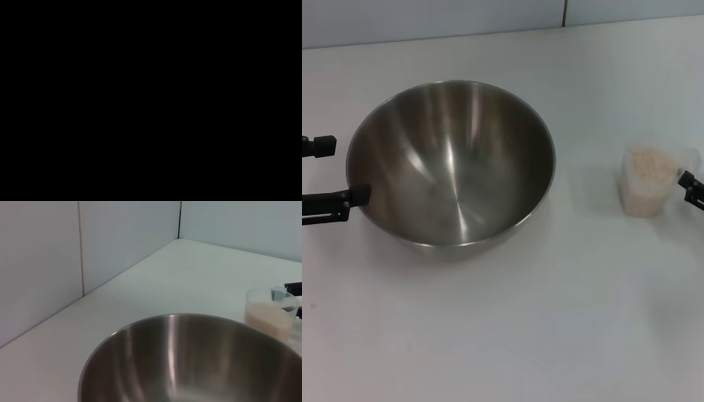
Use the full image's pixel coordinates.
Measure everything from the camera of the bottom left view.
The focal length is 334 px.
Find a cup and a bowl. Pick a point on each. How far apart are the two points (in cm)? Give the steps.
Cup: at (270, 314), depth: about 46.7 cm
Bowl: at (206, 359), depth: about 40.1 cm
Difference across the image: about 10.7 cm
Depth difference = 46.7 - 40.1 = 6.6 cm
Distance = sqrt(difference across the image^2 + depth difference^2) = sqrt(10.7^2 + 6.6^2) = 12.6 cm
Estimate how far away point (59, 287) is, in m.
0.547
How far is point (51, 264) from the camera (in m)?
0.518
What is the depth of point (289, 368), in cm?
34.3
